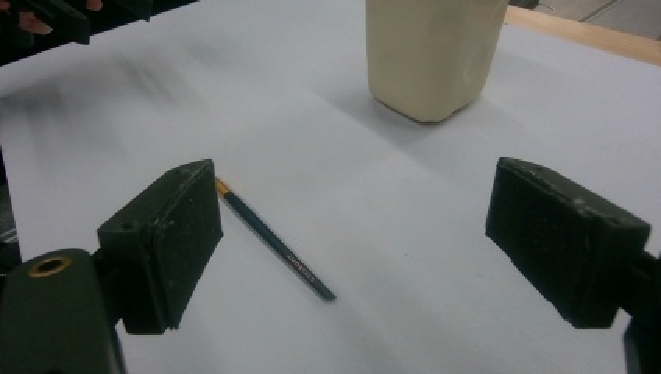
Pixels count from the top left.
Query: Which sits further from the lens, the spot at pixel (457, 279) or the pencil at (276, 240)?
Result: The pencil at (276, 240), by depth.
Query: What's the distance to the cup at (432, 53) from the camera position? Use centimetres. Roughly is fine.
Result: Estimated at 23 cm.
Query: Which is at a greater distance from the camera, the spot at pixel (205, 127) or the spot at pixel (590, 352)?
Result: The spot at pixel (205, 127) is further away.
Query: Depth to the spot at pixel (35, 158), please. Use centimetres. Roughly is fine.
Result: 30 cm, roughly.
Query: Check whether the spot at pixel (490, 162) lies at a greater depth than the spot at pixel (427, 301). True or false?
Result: True
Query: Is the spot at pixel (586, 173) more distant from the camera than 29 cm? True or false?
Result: False
